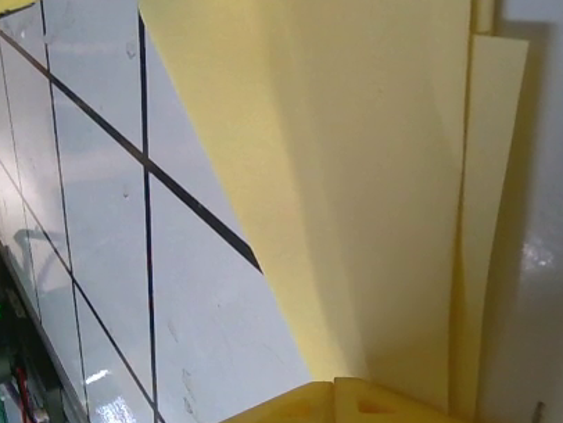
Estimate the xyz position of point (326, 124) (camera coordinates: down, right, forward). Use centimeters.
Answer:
(-1.4, 0.8, 9.0)

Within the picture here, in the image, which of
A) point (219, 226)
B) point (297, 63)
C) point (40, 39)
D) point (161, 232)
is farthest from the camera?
point (40, 39)

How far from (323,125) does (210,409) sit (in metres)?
0.10

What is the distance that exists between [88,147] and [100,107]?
27mm

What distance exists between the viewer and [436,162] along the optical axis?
7.3 cm

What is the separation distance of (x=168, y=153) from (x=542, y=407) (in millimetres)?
109

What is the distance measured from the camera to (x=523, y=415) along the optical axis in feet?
0.23

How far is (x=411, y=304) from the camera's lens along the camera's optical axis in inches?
3.25

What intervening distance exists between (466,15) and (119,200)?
0.15 metres

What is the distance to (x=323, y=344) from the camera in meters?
0.10

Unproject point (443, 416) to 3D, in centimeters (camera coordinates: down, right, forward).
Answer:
(2.9, 2.3, 7.5)

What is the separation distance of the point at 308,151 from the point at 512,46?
0.139ft

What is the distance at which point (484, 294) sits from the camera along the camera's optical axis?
0.07 meters

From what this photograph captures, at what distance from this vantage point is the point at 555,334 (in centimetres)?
6.3

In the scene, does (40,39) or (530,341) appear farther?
(40,39)

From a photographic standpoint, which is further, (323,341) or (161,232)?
(161,232)

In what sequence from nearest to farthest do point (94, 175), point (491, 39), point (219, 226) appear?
point (491, 39) → point (219, 226) → point (94, 175)

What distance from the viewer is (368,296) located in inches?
3.55

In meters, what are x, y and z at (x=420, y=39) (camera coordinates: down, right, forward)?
(-0.023, 0.018, 0.070)

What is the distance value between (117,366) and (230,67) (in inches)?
6.87

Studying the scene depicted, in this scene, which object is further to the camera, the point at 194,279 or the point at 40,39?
the point at 40,39

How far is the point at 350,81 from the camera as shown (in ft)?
0.27

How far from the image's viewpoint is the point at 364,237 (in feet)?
0.29
